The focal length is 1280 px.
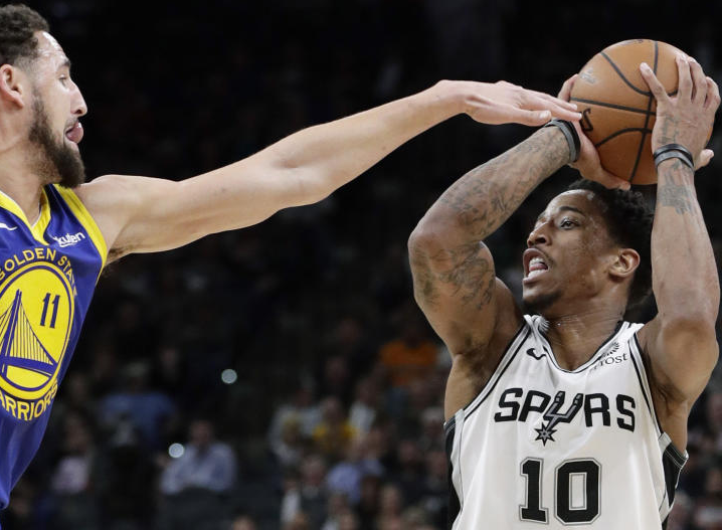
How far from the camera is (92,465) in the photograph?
12.0 meters

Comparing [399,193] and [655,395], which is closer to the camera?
[655,395]

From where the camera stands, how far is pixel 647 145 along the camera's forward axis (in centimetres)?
409

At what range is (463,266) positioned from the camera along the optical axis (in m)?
3.90

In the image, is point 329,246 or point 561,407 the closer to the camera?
point 561,407

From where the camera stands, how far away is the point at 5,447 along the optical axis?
3.13 m

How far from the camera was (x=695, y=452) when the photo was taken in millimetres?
10930

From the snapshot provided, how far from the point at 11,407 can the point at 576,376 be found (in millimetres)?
1693

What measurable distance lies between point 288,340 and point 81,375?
2.44 metres

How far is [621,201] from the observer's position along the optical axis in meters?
4.27

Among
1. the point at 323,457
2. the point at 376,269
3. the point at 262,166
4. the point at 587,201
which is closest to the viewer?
the point at 262,166

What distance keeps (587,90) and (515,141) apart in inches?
437

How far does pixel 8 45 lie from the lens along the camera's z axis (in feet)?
10.6

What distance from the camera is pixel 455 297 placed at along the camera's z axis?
12.8ft

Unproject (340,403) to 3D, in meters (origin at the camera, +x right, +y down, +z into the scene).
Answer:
(-0.20, 1.36, 12.59)

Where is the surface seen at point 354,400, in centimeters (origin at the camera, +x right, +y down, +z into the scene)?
(-6, 134, 1262)

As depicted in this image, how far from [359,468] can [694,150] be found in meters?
7.91

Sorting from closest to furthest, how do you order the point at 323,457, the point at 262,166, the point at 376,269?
the point at 262,166
the point at 323,457
the point at 376,269

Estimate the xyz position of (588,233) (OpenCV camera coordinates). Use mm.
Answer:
(736, -101, 4137)

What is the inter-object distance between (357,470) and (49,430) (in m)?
3.20

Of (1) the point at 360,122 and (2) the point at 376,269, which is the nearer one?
(1) the point at 360,122

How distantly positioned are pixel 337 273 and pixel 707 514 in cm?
594

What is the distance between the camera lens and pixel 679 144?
3.98 metres
